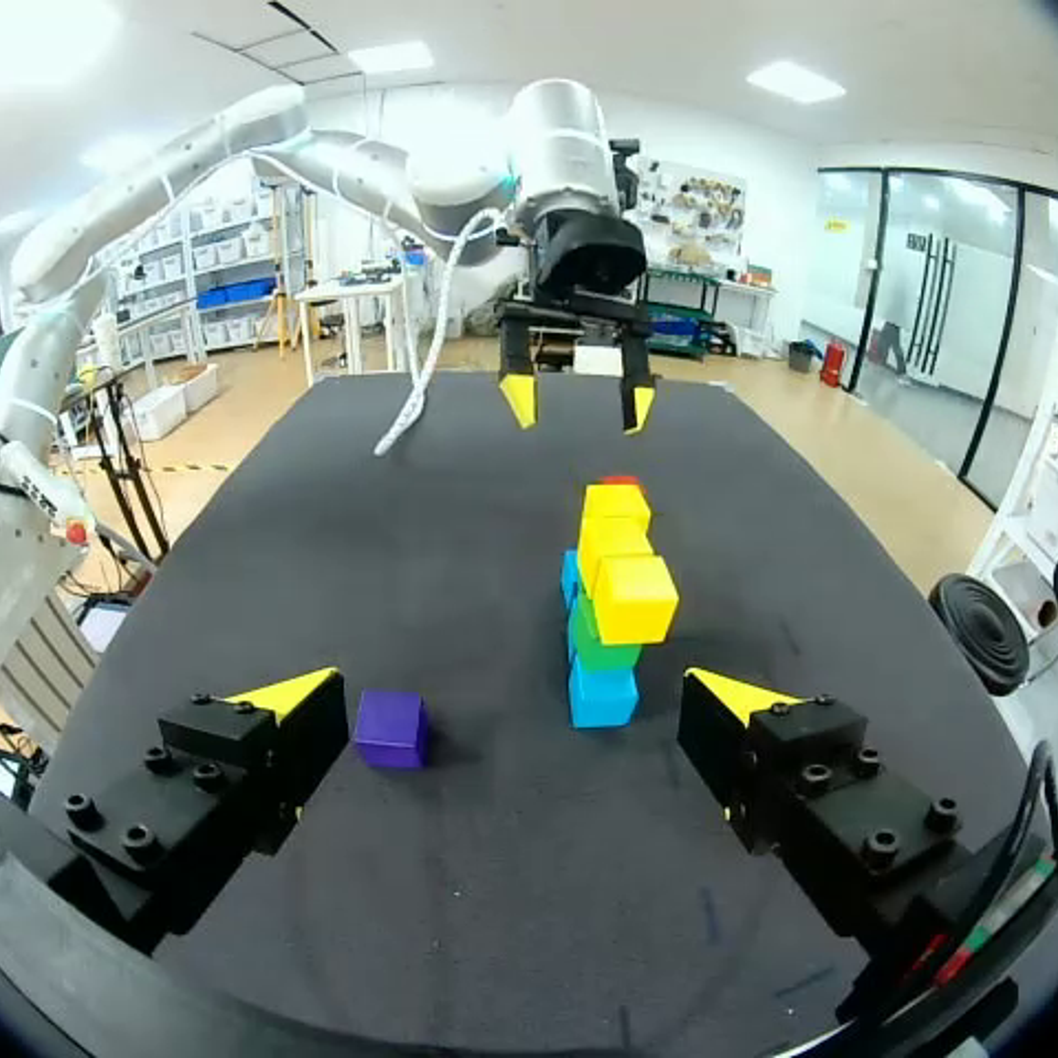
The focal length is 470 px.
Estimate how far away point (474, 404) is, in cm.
59.0
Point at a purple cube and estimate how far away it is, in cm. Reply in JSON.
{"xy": [391, 732], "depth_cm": 19.1}
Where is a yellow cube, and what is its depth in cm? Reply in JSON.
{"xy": [635, 594], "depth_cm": 19.4}
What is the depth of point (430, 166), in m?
0.341
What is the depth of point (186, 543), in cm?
33.2
